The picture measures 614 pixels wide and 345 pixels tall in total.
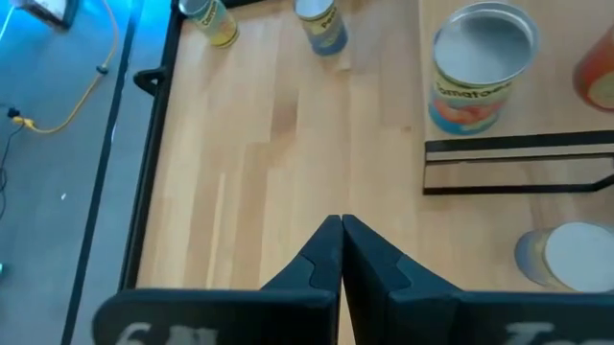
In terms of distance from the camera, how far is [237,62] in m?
0.615

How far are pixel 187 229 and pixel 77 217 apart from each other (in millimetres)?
1654

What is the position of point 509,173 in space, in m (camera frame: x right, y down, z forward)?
(0.269, -0.003, 0.414)

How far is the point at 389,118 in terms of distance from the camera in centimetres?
48.8

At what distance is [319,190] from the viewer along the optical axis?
0.492m

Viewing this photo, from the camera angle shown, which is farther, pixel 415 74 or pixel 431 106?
pixel 415 74

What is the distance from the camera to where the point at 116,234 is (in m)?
1.637

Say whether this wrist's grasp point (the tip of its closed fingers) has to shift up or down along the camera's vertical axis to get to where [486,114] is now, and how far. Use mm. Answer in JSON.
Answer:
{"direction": "up", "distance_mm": 71}

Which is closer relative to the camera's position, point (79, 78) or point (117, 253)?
point (117, 253)

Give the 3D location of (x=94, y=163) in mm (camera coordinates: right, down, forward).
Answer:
(-1287, -75, 1839)

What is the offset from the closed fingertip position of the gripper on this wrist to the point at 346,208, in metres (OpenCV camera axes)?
(0.046, 0.030, 0.361)

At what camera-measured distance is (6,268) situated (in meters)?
1.815

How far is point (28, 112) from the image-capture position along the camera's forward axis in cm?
217.3

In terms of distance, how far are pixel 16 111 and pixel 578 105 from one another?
300.7 cm

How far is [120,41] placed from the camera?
2.094m

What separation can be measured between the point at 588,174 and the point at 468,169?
0.450 ft

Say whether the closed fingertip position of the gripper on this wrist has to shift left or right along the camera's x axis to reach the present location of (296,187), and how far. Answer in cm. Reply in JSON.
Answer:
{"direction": "left", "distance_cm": 3.1}

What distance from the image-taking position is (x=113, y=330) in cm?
3.6

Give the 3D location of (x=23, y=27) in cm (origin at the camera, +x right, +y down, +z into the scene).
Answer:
(-232.1, -120.7, 249.8)

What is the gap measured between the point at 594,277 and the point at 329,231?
33.2 cm

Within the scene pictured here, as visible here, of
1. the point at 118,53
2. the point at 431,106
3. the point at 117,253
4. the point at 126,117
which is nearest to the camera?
the point at 431,106

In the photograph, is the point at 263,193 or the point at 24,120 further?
the point at 24,120

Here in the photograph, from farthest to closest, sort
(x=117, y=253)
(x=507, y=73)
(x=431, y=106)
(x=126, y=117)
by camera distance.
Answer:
(x=126, y=117)
(x=117, y=253)
(x=431, y=106)
(x=507, y=73)

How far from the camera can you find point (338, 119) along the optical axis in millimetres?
514

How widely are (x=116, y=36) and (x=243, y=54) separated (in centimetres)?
206.4

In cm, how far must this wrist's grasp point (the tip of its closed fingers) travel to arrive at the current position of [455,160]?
23.0

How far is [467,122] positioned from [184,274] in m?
0.484
